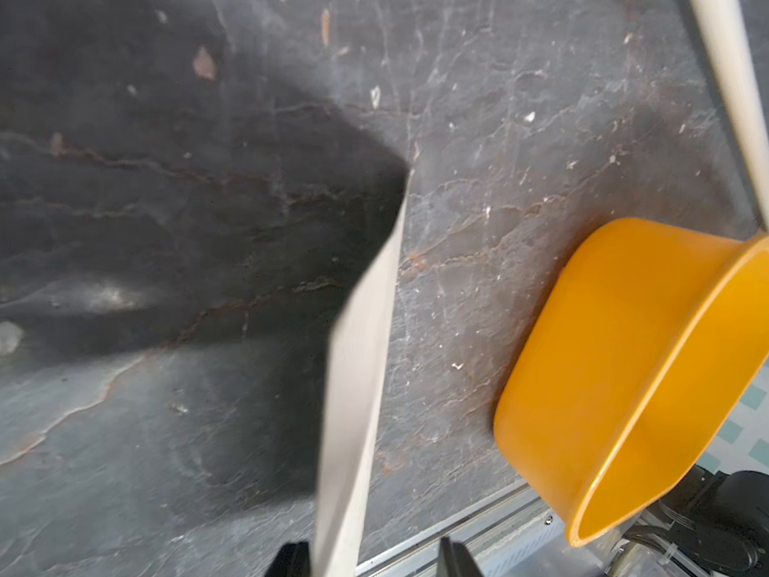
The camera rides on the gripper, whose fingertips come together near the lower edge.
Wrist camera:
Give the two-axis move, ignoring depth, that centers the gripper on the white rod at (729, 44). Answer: Right: 6.7 in and up: 4.2 in.
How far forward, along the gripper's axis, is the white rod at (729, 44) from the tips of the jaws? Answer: About 6.9 in.
